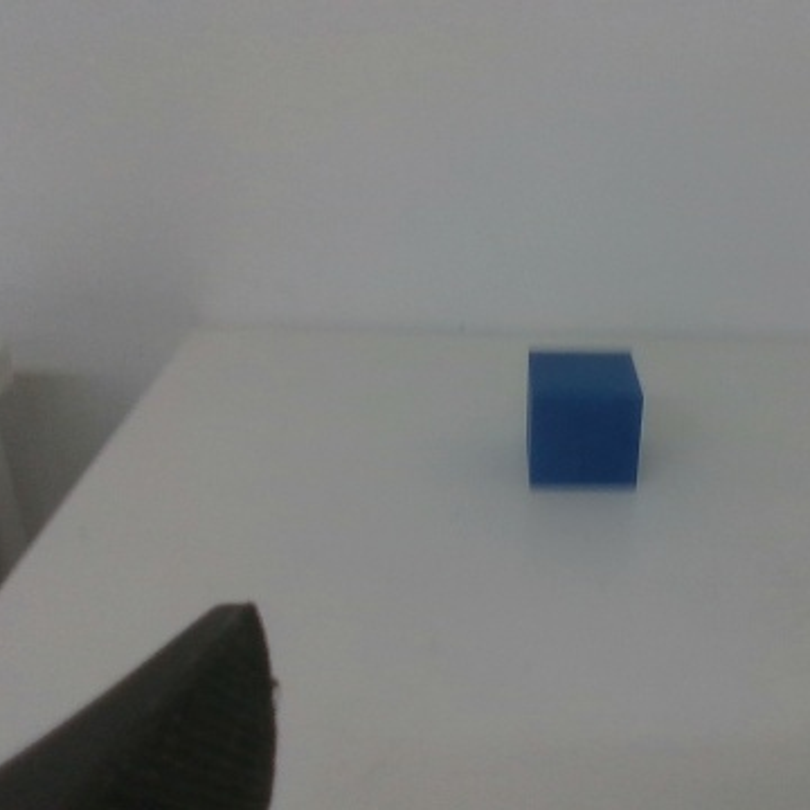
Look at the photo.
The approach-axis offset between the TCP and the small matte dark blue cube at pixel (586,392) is 338mm.
